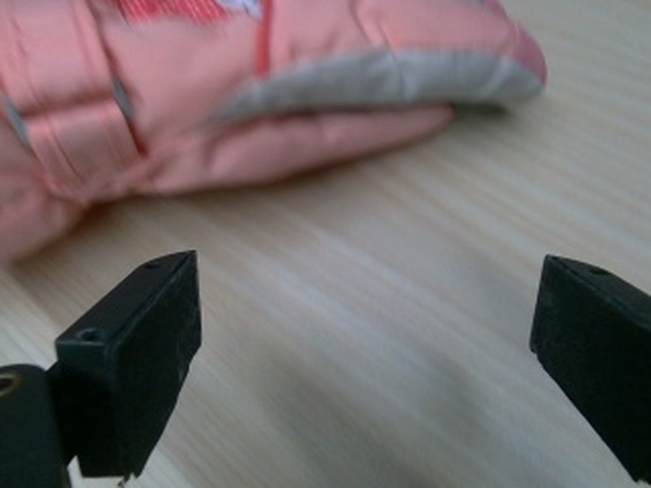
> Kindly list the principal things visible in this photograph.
Pink padded fabric item, wood-grain surface, black gripper jaws
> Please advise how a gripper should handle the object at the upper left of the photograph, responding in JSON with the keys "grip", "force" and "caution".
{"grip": "pinch a thick fold of the padded fabric", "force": "gentle to moderate", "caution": "avoid snagging the strap"}
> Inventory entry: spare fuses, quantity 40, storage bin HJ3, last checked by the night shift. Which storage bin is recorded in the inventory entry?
The recorded storage bin is HJ3.
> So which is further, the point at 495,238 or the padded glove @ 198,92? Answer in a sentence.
As for the point at 495,238 and the padded glove @ 198,92, the farther away is the point at 495,238.
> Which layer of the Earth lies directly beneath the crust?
The mantle lies directly beneath the Earth's crust.
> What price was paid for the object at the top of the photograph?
Cannot be determined from the photograph
